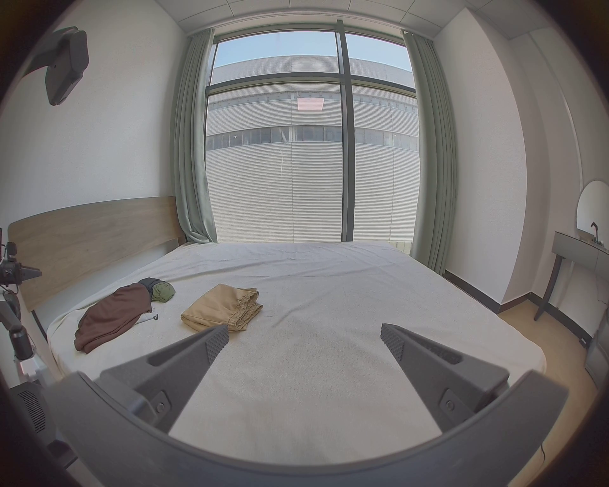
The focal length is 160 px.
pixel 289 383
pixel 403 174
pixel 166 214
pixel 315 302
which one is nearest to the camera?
pixel 289 383

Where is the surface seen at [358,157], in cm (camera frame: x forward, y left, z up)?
(136.3, -49.8, 79.7)

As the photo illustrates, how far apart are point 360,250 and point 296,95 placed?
1.599 m

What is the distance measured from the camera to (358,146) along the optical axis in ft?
4.395

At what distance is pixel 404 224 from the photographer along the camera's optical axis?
1500 mm

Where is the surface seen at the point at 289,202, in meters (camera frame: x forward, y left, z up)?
(1.542, 0.144, 0.399)

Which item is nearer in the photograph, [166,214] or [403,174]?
[166,214]

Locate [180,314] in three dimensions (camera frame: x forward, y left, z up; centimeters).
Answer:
(49.9, 46.8, -26.6)

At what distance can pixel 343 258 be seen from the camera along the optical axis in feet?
3.513

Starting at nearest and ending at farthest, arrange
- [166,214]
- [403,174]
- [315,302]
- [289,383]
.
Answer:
[289,383] < [315,302] < [166,214] < [403,174]

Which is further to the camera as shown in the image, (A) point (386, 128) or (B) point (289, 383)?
(A) point (386, 128)

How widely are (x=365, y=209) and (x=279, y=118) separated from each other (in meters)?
1.206

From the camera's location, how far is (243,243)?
1.454 metres

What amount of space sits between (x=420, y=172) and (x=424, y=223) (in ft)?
1.605

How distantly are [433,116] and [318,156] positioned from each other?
1.231 meters

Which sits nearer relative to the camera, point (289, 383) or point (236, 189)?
point (289, 383)

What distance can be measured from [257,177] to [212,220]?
0.603 meters

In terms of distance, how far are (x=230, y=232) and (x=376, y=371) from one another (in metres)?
1.611

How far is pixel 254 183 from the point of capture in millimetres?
1479

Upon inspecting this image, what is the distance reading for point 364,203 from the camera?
146.4 cm

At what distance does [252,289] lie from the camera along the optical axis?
660 mm

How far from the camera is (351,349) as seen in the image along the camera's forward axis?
387 millimetres

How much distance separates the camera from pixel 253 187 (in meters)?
1.488
